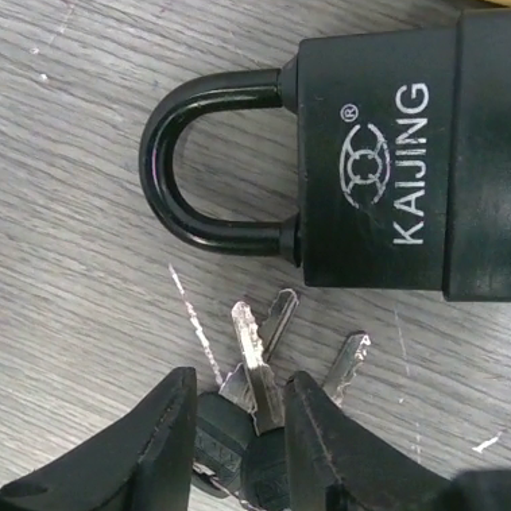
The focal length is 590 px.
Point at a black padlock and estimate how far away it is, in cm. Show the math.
Location: (421, 103)
Edge pixels: (343, 286), (349, 37)
Size in pixels = sqrt((349 - 343)^2 + (286 - 37)^2) = 249 px
Actual size: about 5.0 cm
Distance = focal length * actual size / size in pixels = 590 * 5.0 / 249 = 11.8 cm
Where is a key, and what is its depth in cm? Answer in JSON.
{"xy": [266, 495], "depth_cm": 15.7}
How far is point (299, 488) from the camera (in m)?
0.102
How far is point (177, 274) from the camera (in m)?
0.160
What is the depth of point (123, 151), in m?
0.153
